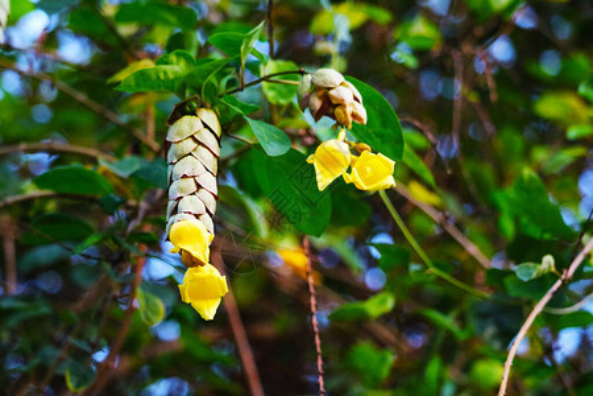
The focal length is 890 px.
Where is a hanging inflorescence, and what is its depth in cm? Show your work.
Pixel: (195, 202)
Endpoints: (190, 99), (206, 318)
Apparent span = sqrt((206 - 190)**2 + (318 - 99)**2) = 220 px
Real span ~ 12.5 cm
Depth = focal length * real span / apparent span = 890 * 12.5 / 220 = 50.6 cm
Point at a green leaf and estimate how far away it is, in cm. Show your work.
Pixel: (293, 189)
Endpoints: (257, 148), (324, 229)
Apparent span = sqrt((324 - 257)**2 + (229 - 148)**2) = 105 px
Real span ~ 7.2 cm
Depth = focal length * real span / apparent span = 890 * 7.2 / 105 = 61.0 cm
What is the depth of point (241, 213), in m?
0.74
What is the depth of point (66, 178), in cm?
67.6
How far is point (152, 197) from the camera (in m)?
0.74
